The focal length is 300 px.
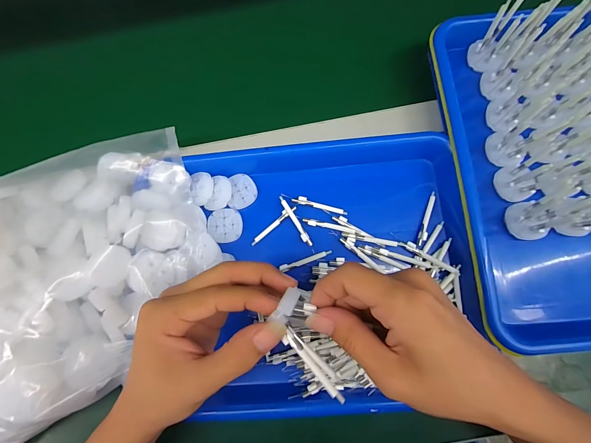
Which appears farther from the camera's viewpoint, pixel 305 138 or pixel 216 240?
pixel 305 138

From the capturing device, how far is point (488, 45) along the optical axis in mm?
311

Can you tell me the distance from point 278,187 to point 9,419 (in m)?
0.278

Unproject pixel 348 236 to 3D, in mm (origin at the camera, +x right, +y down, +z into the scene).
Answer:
(54, 15, 300)

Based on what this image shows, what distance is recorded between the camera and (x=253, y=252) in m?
0.305

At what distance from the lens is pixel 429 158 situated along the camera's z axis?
306 millimetres

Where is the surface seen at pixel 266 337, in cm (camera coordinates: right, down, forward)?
(-1.7, 7.0, 18.0)

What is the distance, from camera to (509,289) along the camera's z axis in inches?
10.90

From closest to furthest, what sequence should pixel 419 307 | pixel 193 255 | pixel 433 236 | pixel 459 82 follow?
pixel 419 307 < pixel 193 255 < pixel 433 236 < pixel 459 82

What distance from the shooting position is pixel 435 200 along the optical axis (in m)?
0.303

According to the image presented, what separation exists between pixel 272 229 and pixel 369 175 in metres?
0.120

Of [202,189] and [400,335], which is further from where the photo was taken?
[202,189]

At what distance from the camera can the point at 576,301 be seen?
10.91 inches

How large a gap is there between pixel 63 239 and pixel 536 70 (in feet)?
1.605

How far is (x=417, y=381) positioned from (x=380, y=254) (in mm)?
143

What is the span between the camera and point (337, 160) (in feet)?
1.048

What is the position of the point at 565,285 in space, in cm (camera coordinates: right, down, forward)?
(25.4, 6.0, 28.0)

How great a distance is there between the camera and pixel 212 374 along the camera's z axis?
0.588ft

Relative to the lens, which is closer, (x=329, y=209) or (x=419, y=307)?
(x=419, y=307)

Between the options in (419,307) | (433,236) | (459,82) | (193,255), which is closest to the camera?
(419,307)

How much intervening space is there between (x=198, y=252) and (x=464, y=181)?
256mm

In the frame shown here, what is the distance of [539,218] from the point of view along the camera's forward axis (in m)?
0.279

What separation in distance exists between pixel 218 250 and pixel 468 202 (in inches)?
9.42
